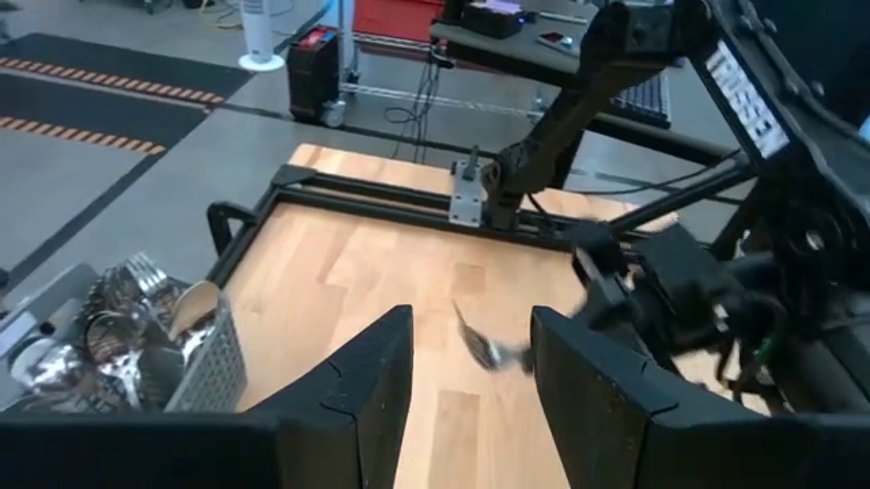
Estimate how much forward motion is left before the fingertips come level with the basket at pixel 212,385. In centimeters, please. 23.7 centimeters
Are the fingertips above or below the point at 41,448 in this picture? above
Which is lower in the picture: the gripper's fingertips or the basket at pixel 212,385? the basket at pixel 212,385
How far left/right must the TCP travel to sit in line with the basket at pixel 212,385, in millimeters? 218 millimeters to the left
